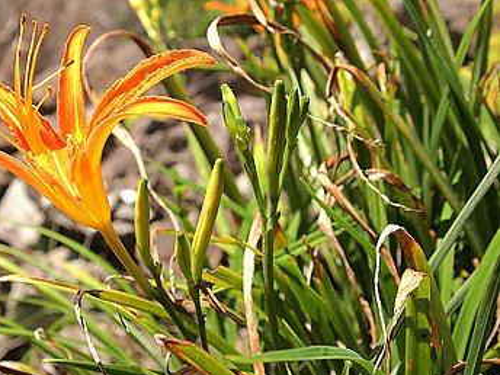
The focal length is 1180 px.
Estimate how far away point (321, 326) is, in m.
0.47
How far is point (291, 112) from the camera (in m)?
0.37
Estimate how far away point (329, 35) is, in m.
0.54
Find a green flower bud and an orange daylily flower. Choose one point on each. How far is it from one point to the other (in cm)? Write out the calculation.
Green flower bud: pixel (207, 220), depth: about 37.0 cm
Orange daylily flower: pixel (73, 130), depth: about 39.1 cm
Gap in the image plane: about 5.2 cm
Depth gap = 39.1 - 37.0 = 2.1 cm
Total distance = sqrt(gap in the image plane^2 + depth gap^2) = sqrt(5.2^2 + 2.1^2) = 5.6 cm
